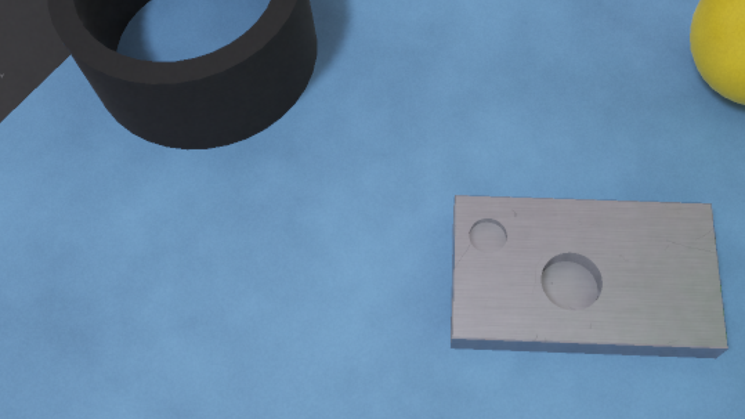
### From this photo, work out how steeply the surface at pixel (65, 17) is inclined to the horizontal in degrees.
0°.

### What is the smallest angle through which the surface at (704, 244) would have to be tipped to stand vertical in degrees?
90°.

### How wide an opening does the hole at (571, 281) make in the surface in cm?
2 cm.

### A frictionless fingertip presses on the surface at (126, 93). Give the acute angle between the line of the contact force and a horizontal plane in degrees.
0°.

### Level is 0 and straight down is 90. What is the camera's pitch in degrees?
66°.

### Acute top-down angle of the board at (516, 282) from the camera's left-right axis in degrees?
3°.

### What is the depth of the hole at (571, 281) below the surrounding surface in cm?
1 cm.

